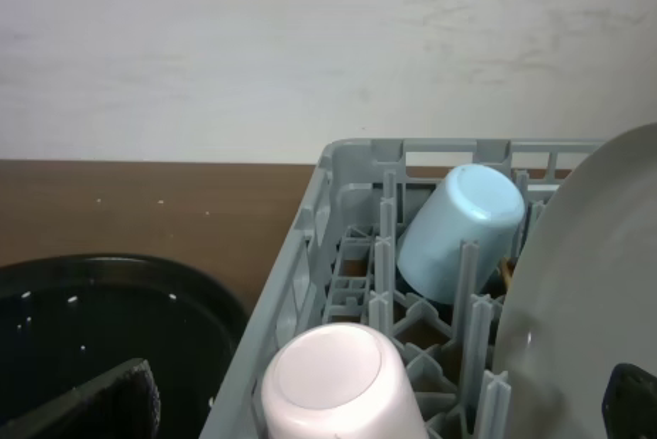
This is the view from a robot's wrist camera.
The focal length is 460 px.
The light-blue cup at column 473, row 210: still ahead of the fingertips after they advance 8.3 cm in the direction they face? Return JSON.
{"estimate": true}
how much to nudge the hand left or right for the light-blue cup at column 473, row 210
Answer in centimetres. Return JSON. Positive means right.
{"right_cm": 6.3}
